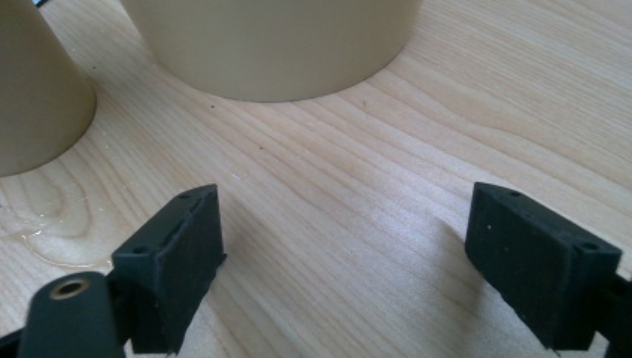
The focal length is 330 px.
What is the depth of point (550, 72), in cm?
14.0
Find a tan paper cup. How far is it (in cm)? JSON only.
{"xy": [255, 49], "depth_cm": 11.0}
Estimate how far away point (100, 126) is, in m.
0.127
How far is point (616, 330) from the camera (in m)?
0.055
